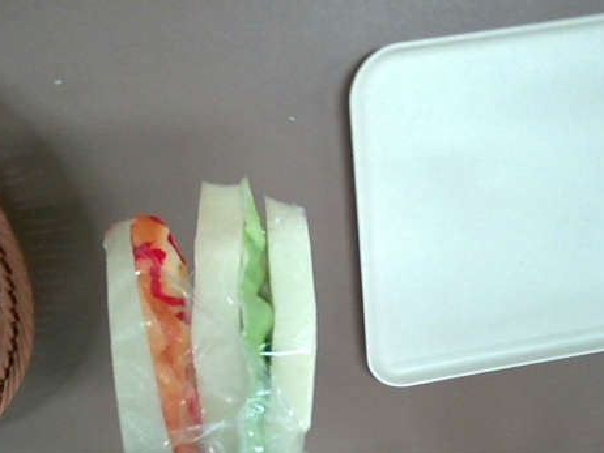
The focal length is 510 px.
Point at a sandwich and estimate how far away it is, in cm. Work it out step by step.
Location: (212, 372)
Edges: (116, 401), (312, 388)
Size in the image = √((312 − 116)² + (401 − 388)²) = 196 px
Physical size ≈ 4.2 cm
Distance from the camera = focal length × physical size / size in the image = 510 × 4.2 / 196 = 10.9 cm
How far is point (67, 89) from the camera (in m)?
0.320
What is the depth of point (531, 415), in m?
0.479
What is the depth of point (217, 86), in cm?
32.9
